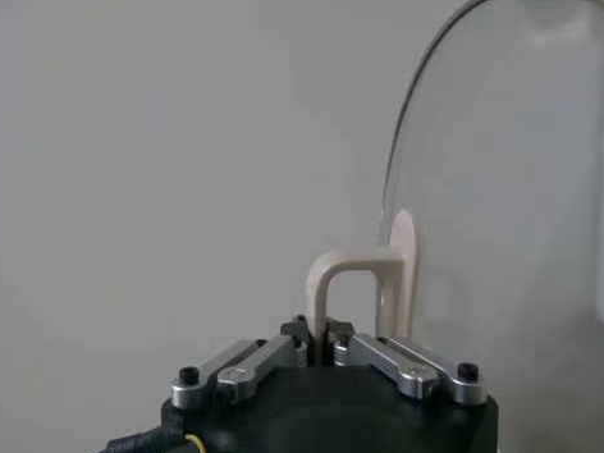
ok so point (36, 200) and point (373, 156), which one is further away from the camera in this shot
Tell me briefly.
I think point (36, 200).

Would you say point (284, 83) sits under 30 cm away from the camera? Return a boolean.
False

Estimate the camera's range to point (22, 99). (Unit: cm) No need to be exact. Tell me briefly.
I'd say 65 cm.

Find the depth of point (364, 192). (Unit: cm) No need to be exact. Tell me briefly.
Its depth is about 62 cm.

